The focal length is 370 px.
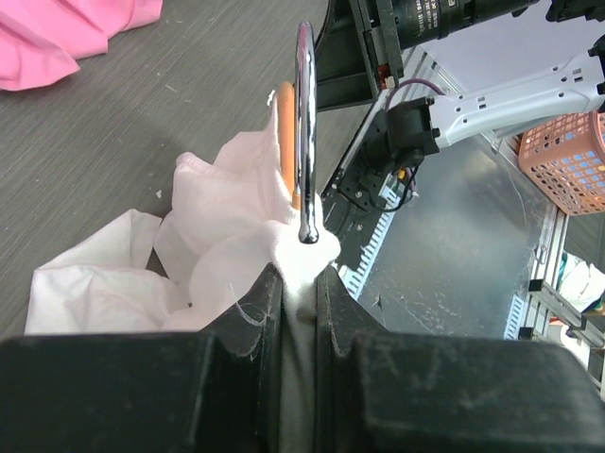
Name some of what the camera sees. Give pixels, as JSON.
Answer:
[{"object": "shiny polished metal wire hook", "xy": [304, 132]}]

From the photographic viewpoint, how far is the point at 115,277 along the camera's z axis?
420mm

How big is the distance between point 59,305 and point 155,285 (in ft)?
0.325

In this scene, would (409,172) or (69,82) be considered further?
(409,172)

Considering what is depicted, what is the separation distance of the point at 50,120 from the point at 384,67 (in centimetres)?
39.1

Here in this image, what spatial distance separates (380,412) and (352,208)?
58.3cm

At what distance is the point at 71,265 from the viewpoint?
1.338ft

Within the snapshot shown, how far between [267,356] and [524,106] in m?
0.505

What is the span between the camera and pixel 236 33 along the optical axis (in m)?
0.578

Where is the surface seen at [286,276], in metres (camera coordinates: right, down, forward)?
(-0.005, 0.017, 0.125)

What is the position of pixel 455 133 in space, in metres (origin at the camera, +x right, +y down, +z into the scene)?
(0.207, -0.129, 0.501)

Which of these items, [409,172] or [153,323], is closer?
[153,323]

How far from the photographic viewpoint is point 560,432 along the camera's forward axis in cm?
3.0

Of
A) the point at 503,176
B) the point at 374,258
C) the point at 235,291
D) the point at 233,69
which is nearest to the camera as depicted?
the point at 235,291

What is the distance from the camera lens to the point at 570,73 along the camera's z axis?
431 mm

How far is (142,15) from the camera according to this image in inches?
19.46

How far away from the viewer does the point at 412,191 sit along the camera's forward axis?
2.240 feet

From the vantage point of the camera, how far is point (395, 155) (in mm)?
565
